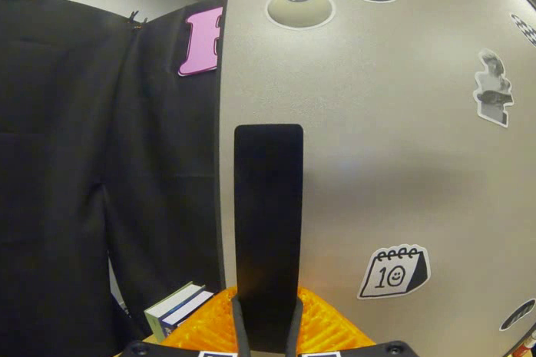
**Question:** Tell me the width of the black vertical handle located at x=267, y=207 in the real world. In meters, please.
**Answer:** 0.031 m

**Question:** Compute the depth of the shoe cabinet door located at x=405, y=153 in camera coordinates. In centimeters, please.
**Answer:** 13.8 cm

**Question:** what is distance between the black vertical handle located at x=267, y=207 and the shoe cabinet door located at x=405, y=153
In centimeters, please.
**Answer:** 9.3 cm

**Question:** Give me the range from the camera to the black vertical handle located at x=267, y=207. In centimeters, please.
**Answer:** 11.4 cm

